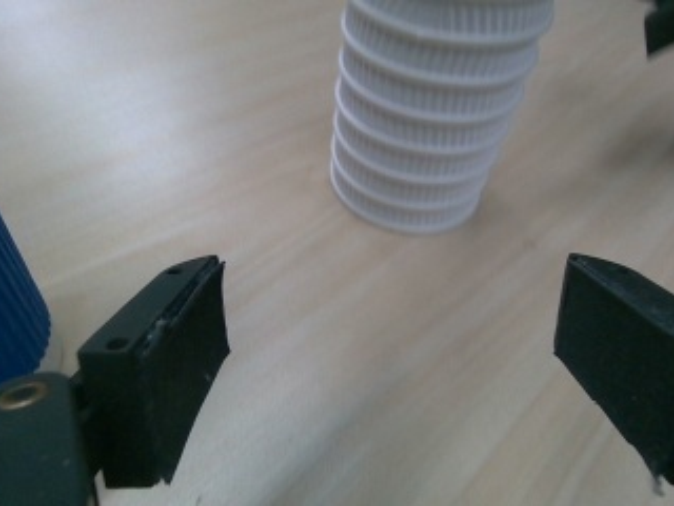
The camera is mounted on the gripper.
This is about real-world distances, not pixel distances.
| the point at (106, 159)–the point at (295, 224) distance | 4.2 in |
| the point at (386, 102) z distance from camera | 6.7 in |
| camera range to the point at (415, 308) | 7.5 in |
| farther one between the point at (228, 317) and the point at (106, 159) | the point at (106, 159) |
